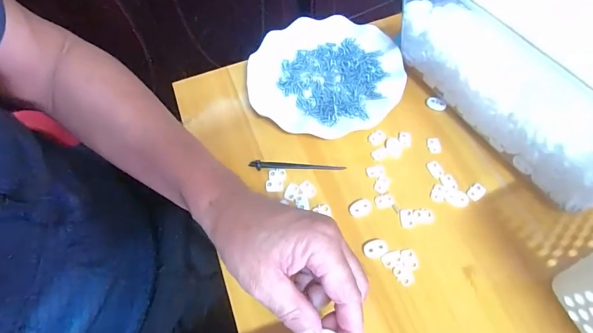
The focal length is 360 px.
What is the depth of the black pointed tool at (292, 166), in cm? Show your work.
Edges: (248, 166), (344, 166)
Real span parallel to the image plane ≈ 10.4 cm
Apparent span = 344 − 248 = 96 px
Depth = focal length × real span / apparent span = 360 × 10.4 / 96 = 39.0 cm
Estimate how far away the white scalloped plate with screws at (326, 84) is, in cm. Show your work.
Edges: (246, 76), (406, 76)
Real span parallel to the image plane ≈ 19.6 cm
Apparent span = 406 − 246 = 160 px
Depth = focal length × real span / apparent span = 360 × 19.6 / 160 = 44.1 cm
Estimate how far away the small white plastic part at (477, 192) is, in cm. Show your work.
Edges: (469, 199), (483, 185)
Real span parallel to the image plane ≈ 1.9 cm
Apparent span = √((483 − 469)² + (199 − 185)²) = 20 px
Depth = focal length × real span / apparent span = 360 × 1.9 / 20 = 34.2 cm
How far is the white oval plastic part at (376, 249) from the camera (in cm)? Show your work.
Edges: (362, 249), (388, 249)
Real span parallel to the image plane ≈ 2.5 cm
Apparent span = 388 − 362 = 26 px
Depth = focal length × real span / apparent span = 360 × 2.5 / 26 = 34.6 cm
